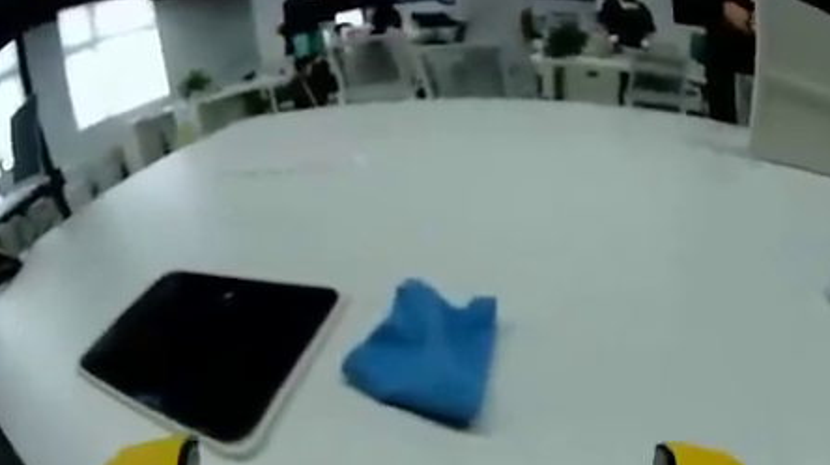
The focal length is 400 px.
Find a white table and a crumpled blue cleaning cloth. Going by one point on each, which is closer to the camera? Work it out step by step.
White table: pixel (593, 225), depth ≈ 38.5 cm
Crumpled blue cleaning cloth: pixel (425, 350), depth ≈ 24.1 cm
Depths: 24.1 < 38.5
Closer: crumpled blue cleaning cloth
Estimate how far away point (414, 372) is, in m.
0.227
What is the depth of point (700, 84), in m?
2.411
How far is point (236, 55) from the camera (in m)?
5.239
